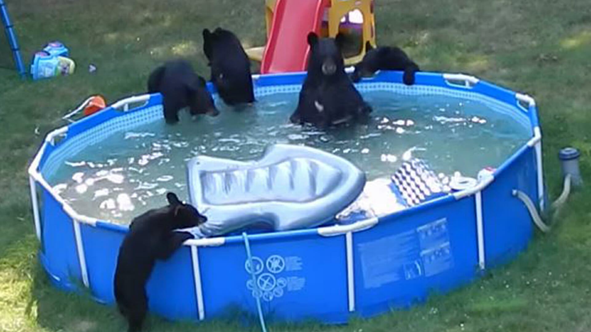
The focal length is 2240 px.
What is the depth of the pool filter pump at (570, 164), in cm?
1470.3
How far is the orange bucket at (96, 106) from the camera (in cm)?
1889.1
